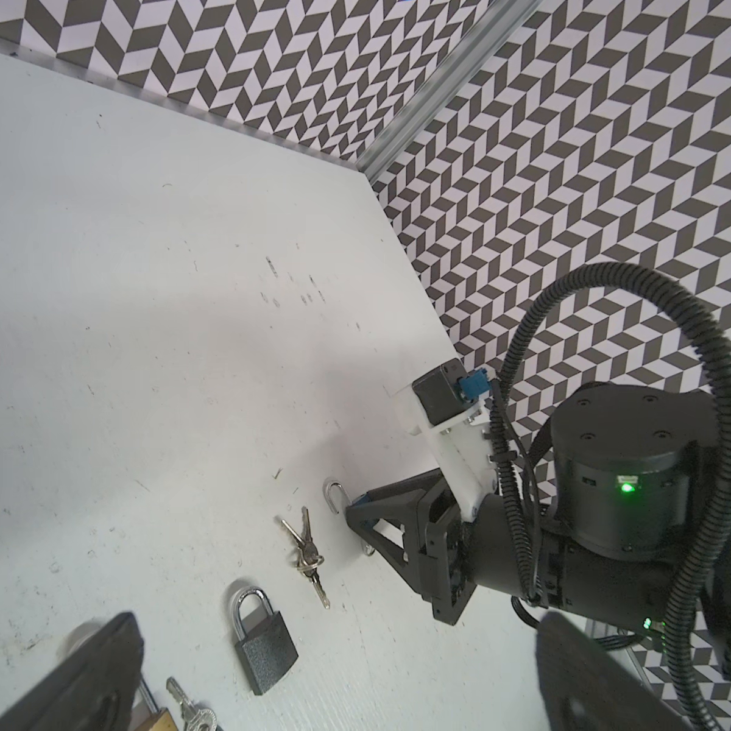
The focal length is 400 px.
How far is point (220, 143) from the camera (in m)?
0.416
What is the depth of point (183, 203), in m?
0.348
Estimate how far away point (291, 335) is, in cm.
37.9
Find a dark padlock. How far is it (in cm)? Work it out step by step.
Location: (268, 653)
Opposite edges: (236, 648), (286, 628)
Size in pixels = sqrt((286 - 236)**2 + (648 - 628)**2) = 54 px
Real size ~ 3.1 cm
Distance = focal length * real size / size in pixels = 400 * 3.1 / 54 = 23.0 cm
